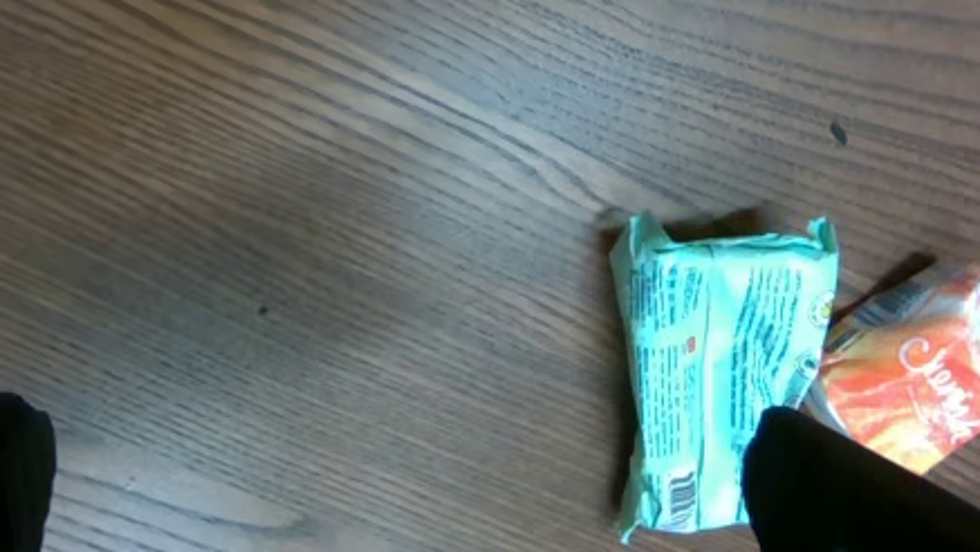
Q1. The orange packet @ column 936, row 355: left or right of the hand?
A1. right

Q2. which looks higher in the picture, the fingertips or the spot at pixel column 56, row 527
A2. The fingertips.

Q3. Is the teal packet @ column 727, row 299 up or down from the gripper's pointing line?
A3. down

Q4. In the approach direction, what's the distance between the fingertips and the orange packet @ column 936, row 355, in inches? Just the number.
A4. 5.0

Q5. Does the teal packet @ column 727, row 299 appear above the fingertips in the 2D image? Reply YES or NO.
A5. YES.

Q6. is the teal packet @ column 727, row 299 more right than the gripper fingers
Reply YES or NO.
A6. YES.

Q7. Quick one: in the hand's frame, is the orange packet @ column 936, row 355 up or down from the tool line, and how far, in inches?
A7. down 3.5

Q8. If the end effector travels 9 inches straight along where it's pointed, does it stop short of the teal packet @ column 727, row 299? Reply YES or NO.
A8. NO.

